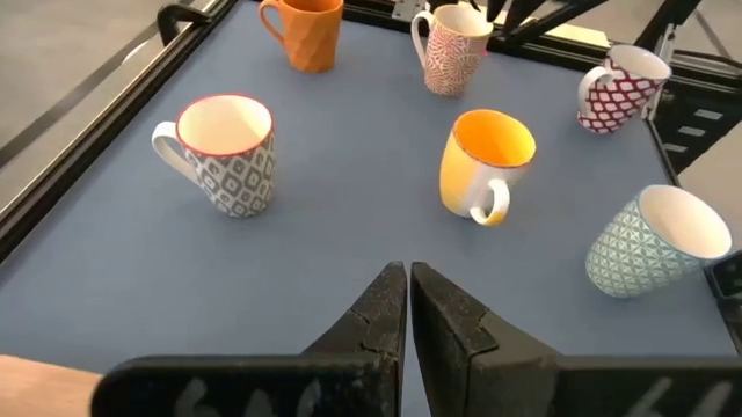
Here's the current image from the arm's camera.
If the yellow-lined mug at (490, 145) started tipping sideways toward the close blue-rimmed white ceramic mug at (630, 249), which side of the yellow-lined mug at (490, 145), left or right as the camera sees it, would need a brace?

right

To bring the handle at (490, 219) toward the close blue-rimmed white ceramic mug at (630, 249), should the gripper drag it leftward in the image?

no

Without any mirroring error, which side of the gripper does the handle show up on in the camera image, right or left?

right

Which way should the wooden board at (44, 389) slide to reach the farther side edge of the photo, left or right?

right

Which way should the yellow-lined mug at (490, 145) slide to get farther from the centre of the photo, left or right?

right

